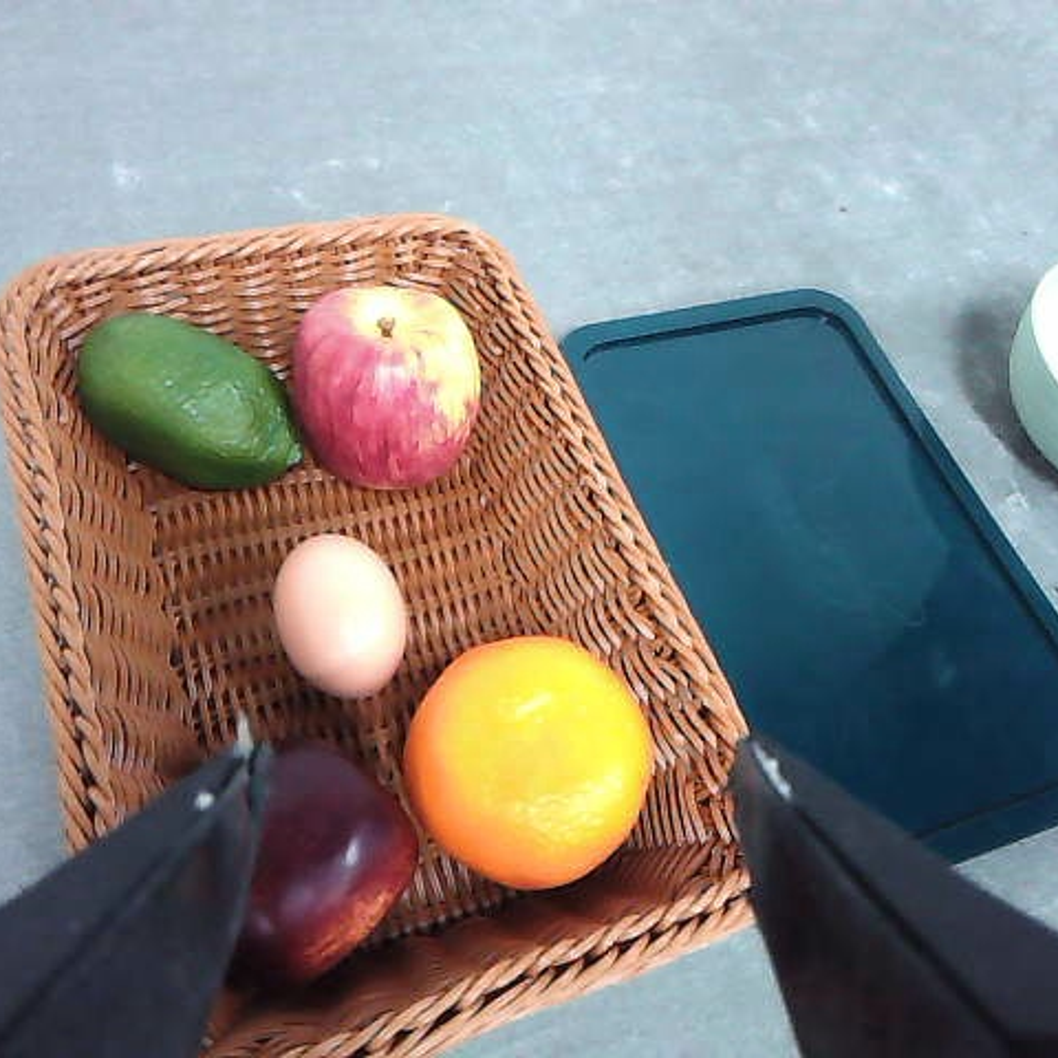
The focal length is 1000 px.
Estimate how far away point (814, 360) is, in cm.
49.1
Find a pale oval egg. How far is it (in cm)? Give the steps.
Position in the image: (340, 611)
Edges: (314, 536), (367, 695)
Size in the image = sqrt((367 - 314)^2 + (695 - 536)^2) = 168 px
True size: about 5.9 cm
Depth = focal length * true size / size in the image = 1000 * 5.9 / 168 = 35.1 cm
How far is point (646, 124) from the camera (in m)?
0.577
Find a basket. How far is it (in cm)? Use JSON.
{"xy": [527, 541], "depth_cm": 38.8}
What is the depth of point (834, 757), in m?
0.382
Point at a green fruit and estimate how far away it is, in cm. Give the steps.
Position in the image: (168, 391)
Edges: (82, 350), (299, 458)
Size in the image = sqrt((299 - 82)^2 + (458 - 350)^2) = 242 px
True size: about 8.4 cm
Depth = focal length * true size / size in the image = 1000 * 8.4 / 242 = 34.7 cm
